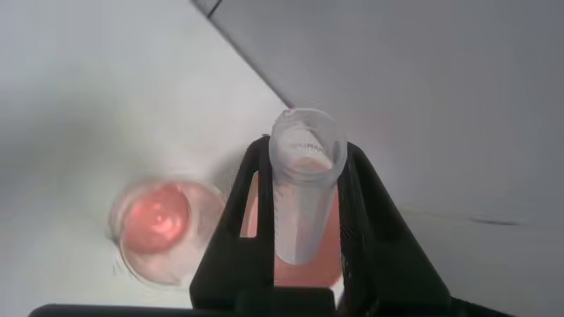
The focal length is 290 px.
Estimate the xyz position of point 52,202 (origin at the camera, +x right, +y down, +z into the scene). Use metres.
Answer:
(-0.194, 0.034, 0.241)

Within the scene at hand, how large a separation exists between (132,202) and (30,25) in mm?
173

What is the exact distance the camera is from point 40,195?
237 millimetres

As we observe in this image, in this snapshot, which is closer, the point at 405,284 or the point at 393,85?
the point at 405,284

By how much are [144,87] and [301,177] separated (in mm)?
243

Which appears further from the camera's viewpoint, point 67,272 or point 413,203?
point 413,203

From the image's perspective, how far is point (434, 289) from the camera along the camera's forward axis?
6.6 cm

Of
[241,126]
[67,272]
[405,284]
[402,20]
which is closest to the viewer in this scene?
[405,284]

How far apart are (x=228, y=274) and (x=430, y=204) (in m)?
0.399

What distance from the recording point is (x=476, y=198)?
33.8cm

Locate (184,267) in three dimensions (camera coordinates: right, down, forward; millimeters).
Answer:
(-100, 111, 300)

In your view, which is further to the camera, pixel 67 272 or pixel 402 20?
pixel 67 272

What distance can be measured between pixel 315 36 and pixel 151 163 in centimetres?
20.6

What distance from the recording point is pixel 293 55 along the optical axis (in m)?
0.317

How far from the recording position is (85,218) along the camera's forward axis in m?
0.253

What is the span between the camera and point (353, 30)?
252 millimetres

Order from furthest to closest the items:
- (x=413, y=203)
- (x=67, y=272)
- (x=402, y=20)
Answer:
(x=413, y=203), (x=67, y=272), (x=402, y=20)

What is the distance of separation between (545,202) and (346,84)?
0.233 meters

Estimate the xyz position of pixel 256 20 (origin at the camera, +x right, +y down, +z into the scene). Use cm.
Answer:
(-2.6, -15.1, 30.6)

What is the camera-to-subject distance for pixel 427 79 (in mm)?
251

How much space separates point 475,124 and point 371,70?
108mm

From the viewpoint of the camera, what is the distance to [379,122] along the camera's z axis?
32.7 cm

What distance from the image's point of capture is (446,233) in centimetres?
43.4
